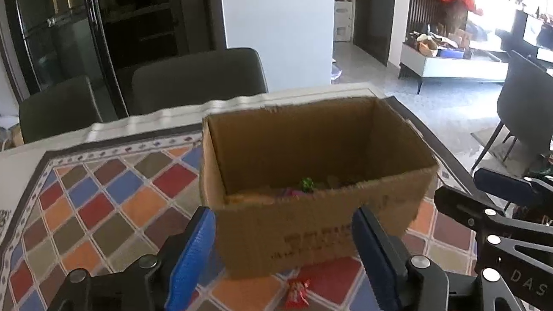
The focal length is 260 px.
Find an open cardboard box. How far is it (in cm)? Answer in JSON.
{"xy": [316, 221], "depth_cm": 23.2}
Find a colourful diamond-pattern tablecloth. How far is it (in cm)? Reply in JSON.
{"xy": [117, 208], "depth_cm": 37.8}
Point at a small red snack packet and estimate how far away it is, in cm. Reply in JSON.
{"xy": [297, 295], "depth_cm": 26.2}
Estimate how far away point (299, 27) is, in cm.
131.1
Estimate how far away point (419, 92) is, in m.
2.242
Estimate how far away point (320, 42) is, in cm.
138.9
